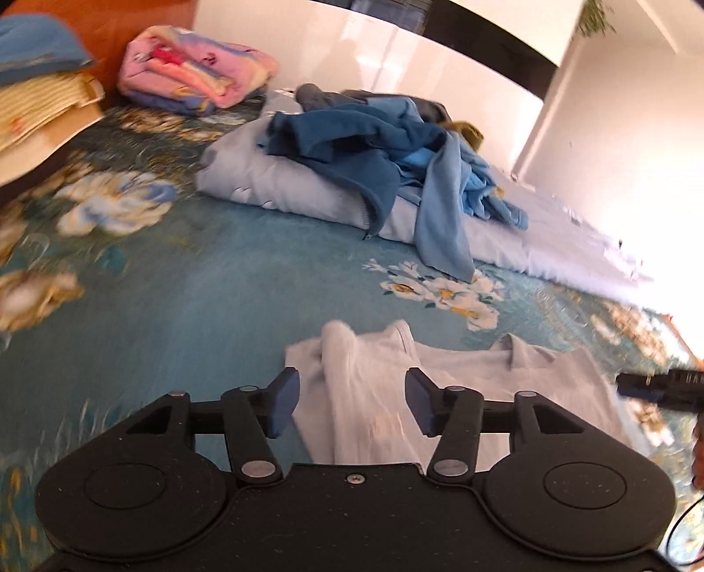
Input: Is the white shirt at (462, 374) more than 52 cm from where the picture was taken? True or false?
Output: False
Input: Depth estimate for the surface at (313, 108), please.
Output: 49.9 cm from the camera.
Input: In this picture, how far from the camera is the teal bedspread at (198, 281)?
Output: That's 28.6 cm.
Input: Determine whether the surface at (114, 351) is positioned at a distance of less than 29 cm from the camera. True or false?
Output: True
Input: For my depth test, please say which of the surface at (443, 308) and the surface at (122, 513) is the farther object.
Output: The surface at (443, 308) is the more distant one.
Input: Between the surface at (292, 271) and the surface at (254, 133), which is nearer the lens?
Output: The surface at (292, 271) is closer to the camera.
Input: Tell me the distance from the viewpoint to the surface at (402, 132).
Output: The depth is 45.8 cm.
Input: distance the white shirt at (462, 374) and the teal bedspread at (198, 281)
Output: Somewhere around 26.5 cm.
